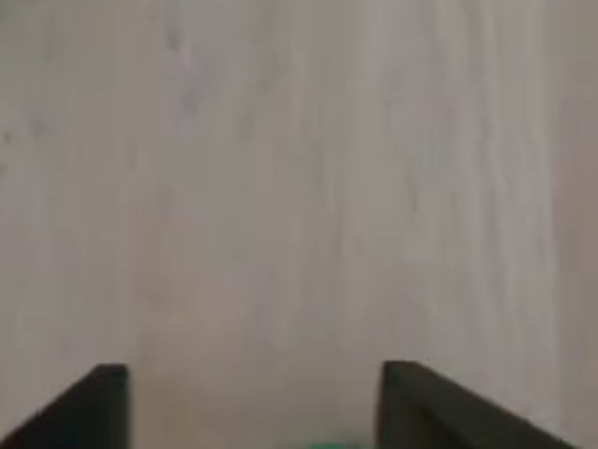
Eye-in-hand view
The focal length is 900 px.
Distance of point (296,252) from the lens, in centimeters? About 19.8 centimeters from the camera.
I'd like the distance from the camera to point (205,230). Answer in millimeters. Approximately 197 millimeters.
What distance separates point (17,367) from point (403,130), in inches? About 4.0 inches apart.
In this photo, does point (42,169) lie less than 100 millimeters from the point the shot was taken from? No.
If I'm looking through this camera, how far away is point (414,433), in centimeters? It's 9.3 centimeters away.
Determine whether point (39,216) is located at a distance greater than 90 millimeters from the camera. Yes.
